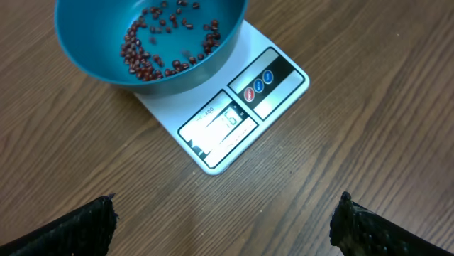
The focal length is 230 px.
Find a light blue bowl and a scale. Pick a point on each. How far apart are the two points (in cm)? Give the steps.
Light blue bowl: at (93, 21), depth ~ 22.9 cm
Scale: at (215, 116), depth ~ 24.4 cm
Offset across the image ~ 15.4 cm
Depth offset = 24.4 - 22.9 = 1.5 cm
Straight-line distance = sqrt(offset across the image**2 + depth offset**2) = sqrt(15.4**2 + 1.5**2) = 15.5 cm
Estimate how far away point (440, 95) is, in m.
0.25
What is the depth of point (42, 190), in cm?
26.0
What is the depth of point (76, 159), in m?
0.27
